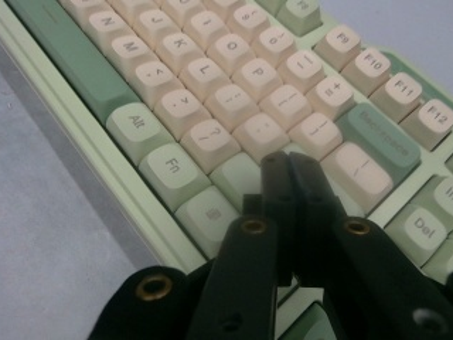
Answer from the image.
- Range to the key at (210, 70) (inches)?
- 5.3 in
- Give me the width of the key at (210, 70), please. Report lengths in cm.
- 1.6 cm
